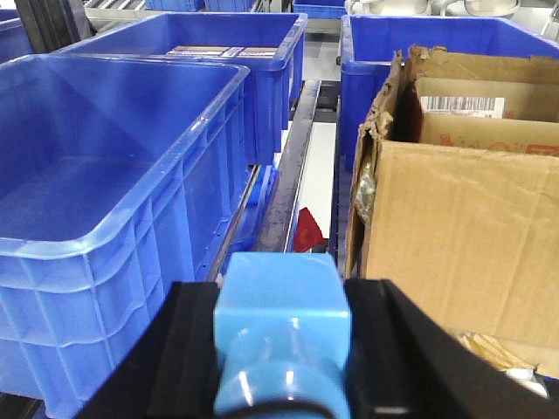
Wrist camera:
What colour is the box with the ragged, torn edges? Brown
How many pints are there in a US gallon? There are 8 pints in a US gallon.
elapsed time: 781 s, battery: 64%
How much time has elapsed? 781 s
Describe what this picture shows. A blurry dark gripper with something light blue at its centre is in front of several blue plastic bins and a worn, open cardboard box.
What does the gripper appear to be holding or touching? A light blue, blurry object
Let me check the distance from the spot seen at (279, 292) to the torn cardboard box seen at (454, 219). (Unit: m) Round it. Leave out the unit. 0.26
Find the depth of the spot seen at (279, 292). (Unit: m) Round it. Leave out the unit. 0.10
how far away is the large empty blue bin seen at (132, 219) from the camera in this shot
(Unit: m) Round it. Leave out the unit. 0.27
